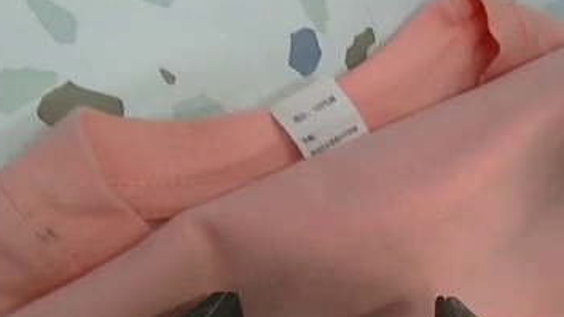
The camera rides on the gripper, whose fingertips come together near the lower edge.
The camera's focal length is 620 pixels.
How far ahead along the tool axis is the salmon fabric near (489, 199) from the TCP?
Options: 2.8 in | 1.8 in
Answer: 1.8 in
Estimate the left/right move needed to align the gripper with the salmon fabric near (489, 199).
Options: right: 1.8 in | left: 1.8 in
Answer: right: 1.8 in
